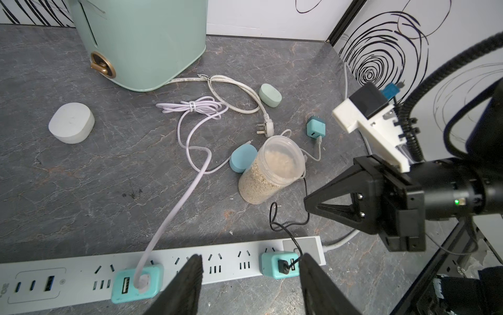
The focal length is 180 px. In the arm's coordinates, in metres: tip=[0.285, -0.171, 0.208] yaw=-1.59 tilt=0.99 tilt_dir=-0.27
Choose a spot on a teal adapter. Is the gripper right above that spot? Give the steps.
Teal adapter: at (124, 292)
Where the gripper would land: (203, 258)
Gap right in the image ≈ -0.079 m
Gap up in the image ≈ -0.028 m
Image right, in the arm's axes = (cos(yaw), sin(yaw)) = (cos(-1.59), sin(-1.59)) = (-0.019, -1.000)
Image up, in the arm's axes = (-sin(yaw), cos(yaw)) = (1.000, -0.019)
Move = gap right · image right + gap up · image up = -0.079 · (-0.019, -1.000) + (-0.028) · (1.000, -0.019) = (-0.026, 0.080) m
New position = tip + move = (0.285, -0.171) + (-0.026, 0.080) = (0.259, -0.091) m
Length of the move = √((-0.026)² + 0.080²) = 0.084 m
Lined up (within 0.02 m)? 0.084 ≥ 0.02, so no
